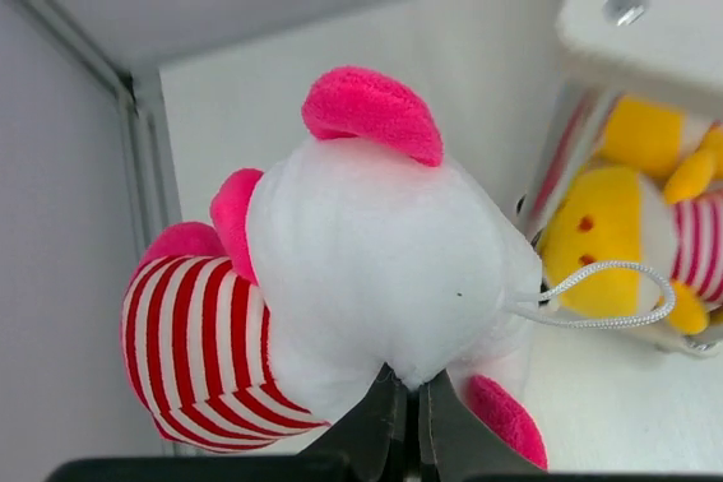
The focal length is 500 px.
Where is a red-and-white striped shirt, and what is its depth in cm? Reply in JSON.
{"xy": [719, 228], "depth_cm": 35.5}
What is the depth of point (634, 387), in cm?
46.5
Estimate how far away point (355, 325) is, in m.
0.133
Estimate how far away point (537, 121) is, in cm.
53.1
